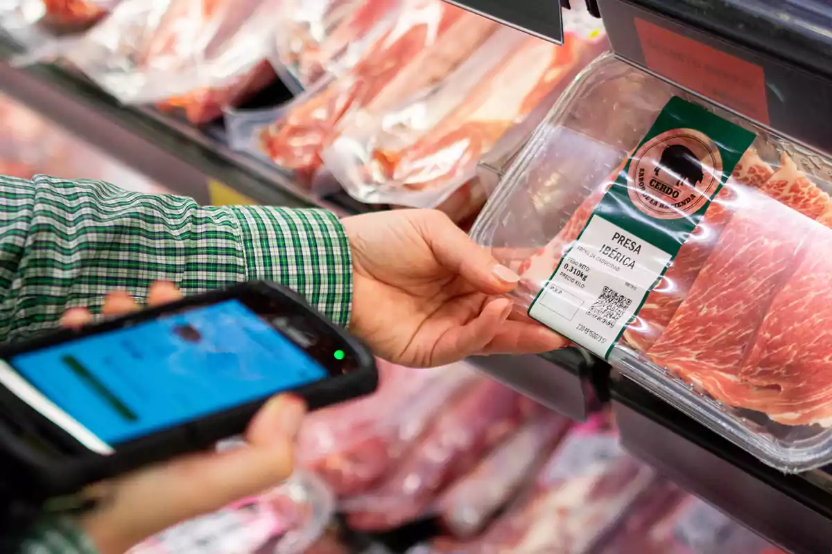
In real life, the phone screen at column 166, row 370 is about 120 mm long.
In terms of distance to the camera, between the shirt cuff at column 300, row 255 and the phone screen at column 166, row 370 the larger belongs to the shirt cuff.
